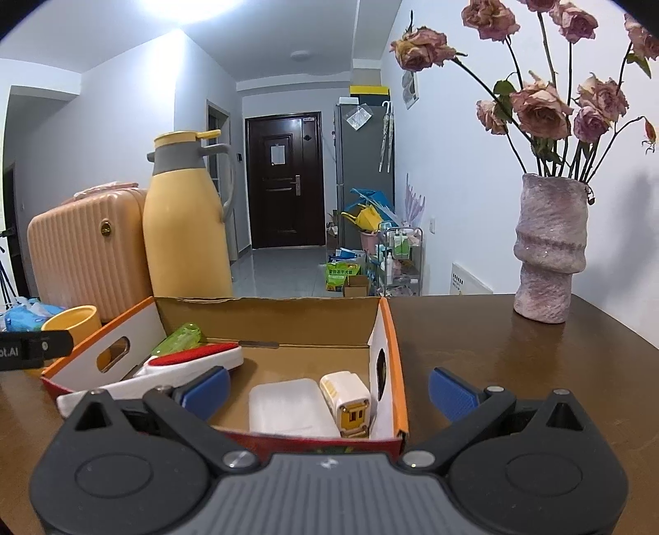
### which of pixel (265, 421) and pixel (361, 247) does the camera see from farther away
That's pixel (361, 247).

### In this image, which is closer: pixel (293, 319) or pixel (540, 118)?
Pixel (540, 118).

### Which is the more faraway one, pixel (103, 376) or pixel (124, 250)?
Pixel (124, 250) is the farther one.

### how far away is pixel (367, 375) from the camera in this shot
Estimated at 33.2 cm.

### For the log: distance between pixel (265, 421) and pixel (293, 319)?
Approximately 18.2 cm.

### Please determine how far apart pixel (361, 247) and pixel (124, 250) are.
About 265.3 cm, straight-line.

